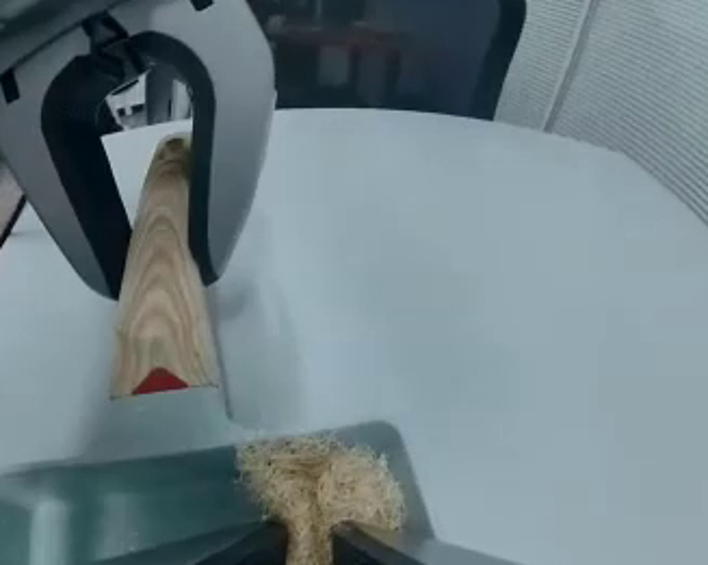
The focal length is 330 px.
Question: Looking at this photo, what's the depth of the scrubber at 323,470 (inches)?
Answer: 3.9

Question: Tell me if point 282,301 is farther away than point 137,429. Write 1 for yes and 0 for no.
Answer: 1

Question: Of point 369,167 and point 408,388, which sits deeper in the scene?
Answer: point 369,167

Question: Find which of point 230,295 and point 44,533 lies farther from the camera.
Answer: point 230,295

Question: Quick one: depth of point 605,555 (inches)?
Answer: 3.5

Question: What's the straight distance from point 605,555 over to the scrubber at 323,470 (inches)?
Answer: 5.0

